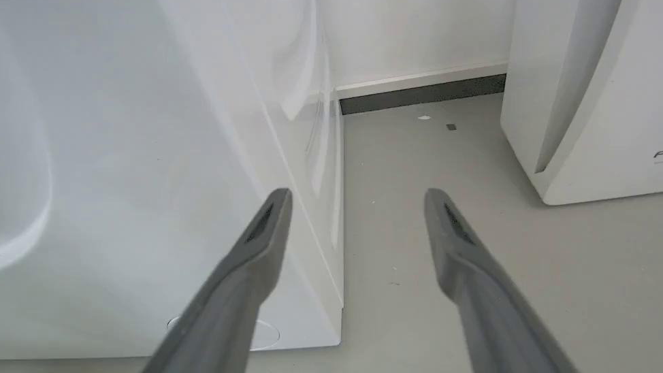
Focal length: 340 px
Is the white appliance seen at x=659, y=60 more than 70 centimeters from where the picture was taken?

nope

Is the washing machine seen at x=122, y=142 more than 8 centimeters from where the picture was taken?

yep

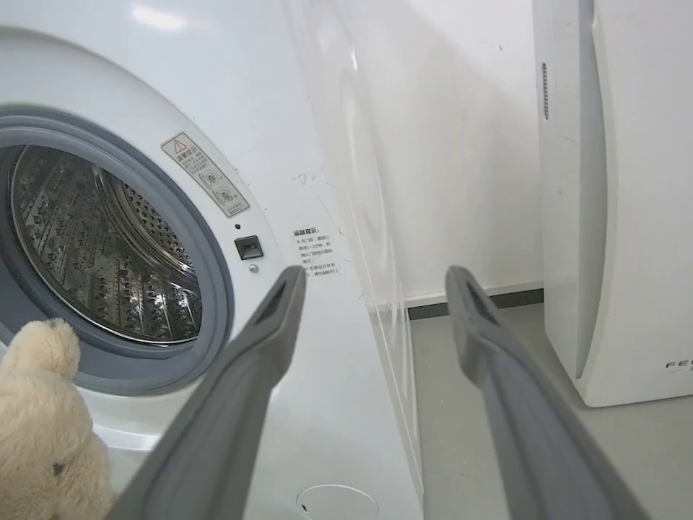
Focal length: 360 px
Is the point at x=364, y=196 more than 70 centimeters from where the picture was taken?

nope

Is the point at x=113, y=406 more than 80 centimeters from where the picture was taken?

nope

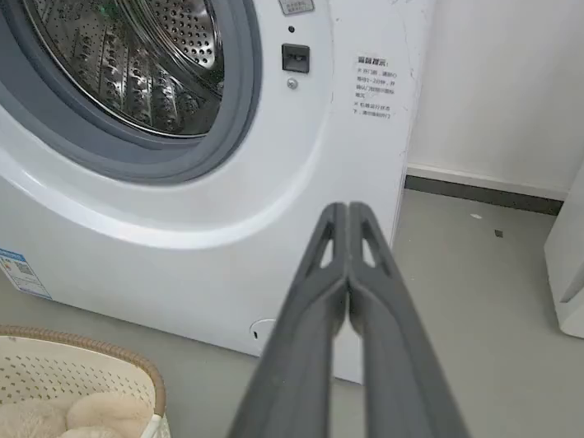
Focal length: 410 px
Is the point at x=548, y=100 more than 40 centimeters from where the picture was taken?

yep

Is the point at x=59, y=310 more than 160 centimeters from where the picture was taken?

nope

